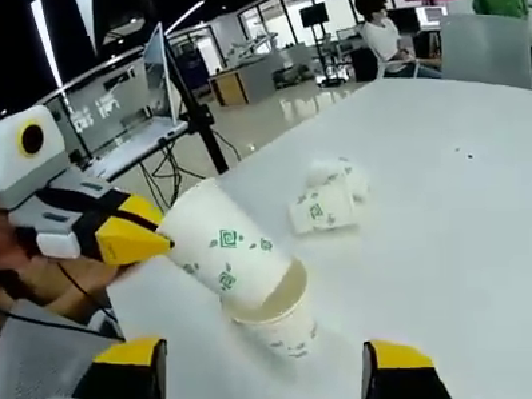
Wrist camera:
[INFO] the paper cup near x=221, y=246 width, estimated: 5.4 cm
[INFO] the paper cup near x=221, y=246 camera range: 17.9 cm
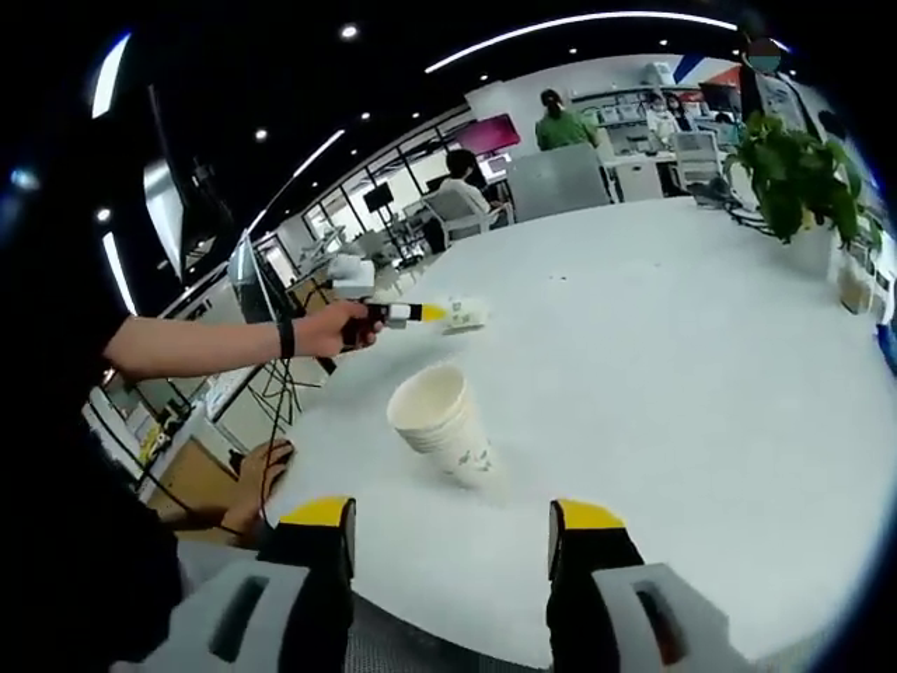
[INFO] the cup near x=418, y=410 width, estimated: 6.1 cm
[INFO] the cup near x=418, y=410 camera range: 26.6 cm
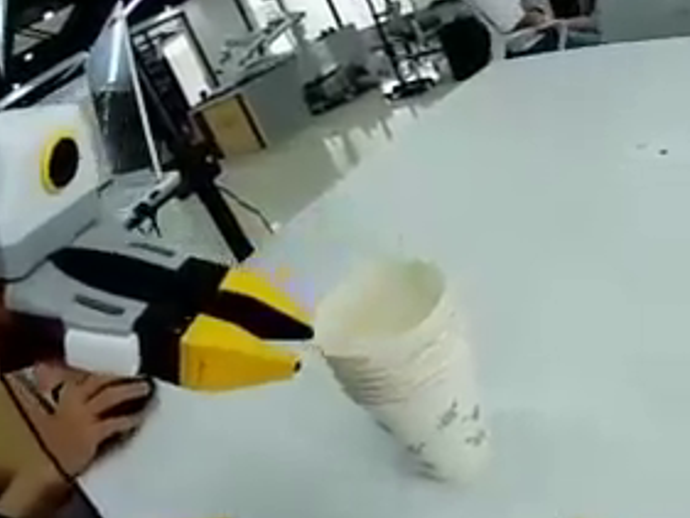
[INFO] the cup near x=396, y=362 camera range: 22.7 cm
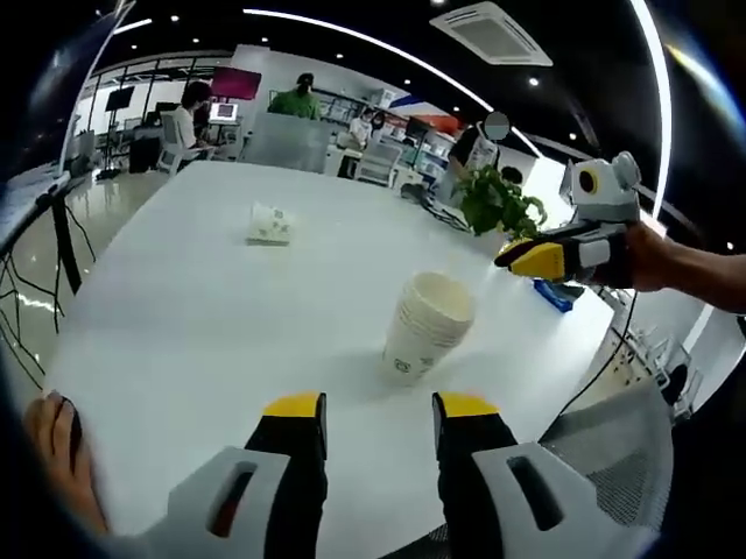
[INFO] the cup near x=434, y=317 camera range: 20.0 cm
